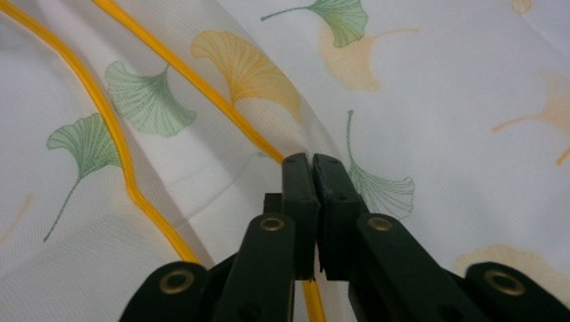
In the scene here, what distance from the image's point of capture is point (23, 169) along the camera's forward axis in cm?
13.8

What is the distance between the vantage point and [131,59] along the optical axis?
15.2 cm

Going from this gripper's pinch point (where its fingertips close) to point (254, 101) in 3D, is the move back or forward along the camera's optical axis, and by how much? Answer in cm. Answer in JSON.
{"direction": "forward", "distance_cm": 3.0}

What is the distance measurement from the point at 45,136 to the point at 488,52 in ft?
0.81

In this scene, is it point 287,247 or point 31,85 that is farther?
point 31,85

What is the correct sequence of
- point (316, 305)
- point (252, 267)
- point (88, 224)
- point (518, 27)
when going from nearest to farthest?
point (252, 267) < point (316, 305) < point (88, 224) < point (518, 27)

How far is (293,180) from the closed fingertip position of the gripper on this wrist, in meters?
0.03

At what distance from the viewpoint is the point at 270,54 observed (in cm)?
16.4

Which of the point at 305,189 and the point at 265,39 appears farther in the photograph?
the point at 265,39

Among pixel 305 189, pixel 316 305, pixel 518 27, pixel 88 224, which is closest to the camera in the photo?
pixel 305 189

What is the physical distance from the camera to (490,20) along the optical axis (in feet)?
0.59

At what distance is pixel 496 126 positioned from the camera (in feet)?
0.53

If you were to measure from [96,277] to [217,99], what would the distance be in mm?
98

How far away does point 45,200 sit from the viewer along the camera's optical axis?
13.5cm

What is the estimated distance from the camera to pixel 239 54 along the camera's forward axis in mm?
155

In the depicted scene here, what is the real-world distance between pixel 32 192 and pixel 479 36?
0.26 m

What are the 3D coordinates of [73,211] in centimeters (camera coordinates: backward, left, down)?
(-13.5, 9.8, 2.4)

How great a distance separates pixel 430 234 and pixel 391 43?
0.11m

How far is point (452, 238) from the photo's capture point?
0.467 ft

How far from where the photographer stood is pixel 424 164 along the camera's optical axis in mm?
152

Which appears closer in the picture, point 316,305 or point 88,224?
point 316,305

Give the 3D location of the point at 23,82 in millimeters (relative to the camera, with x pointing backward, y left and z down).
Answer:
(-150, 135, -40)

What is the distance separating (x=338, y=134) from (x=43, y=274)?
0.493 ft

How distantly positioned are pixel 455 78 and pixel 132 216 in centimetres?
18.7

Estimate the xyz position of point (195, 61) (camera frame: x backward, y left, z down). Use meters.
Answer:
(-0.154, 0.047, -0.053)

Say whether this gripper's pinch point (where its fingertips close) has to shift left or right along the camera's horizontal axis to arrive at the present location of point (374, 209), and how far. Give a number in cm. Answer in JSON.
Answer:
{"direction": "right", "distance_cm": 3.5}

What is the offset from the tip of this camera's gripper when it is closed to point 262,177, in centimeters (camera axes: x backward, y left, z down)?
(-2.4, 1.9, 0.1)
